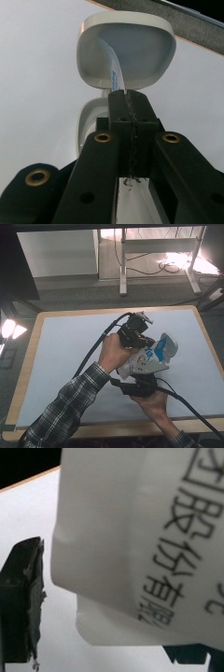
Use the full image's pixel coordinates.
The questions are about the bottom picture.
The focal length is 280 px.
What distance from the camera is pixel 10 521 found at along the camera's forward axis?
0.34 meters

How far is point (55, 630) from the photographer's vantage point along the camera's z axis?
219mm

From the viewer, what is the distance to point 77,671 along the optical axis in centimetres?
19.4

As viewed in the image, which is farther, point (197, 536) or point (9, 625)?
point (9, 625)

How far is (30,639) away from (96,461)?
57 millimetres

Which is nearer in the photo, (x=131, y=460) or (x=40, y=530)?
(x=131, y=460)

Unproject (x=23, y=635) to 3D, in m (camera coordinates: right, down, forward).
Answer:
(-0.026, 0.022, 0.081)

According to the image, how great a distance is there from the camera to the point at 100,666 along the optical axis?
0.20 meters

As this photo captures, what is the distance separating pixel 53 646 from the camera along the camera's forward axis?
20.8cm

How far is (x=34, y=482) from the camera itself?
41.1cm

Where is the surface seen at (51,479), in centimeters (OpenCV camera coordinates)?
(-9.2, -12.1, 41.1)

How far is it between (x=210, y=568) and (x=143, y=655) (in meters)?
0.16

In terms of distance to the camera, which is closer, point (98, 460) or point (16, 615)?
point (98, 460)

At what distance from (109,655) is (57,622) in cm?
5.0

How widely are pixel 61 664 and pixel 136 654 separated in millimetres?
53

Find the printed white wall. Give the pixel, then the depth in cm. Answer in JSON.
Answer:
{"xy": [194, 518], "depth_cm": 5.0}

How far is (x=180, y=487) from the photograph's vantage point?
1.92 inches

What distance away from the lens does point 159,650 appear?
0.20 metres
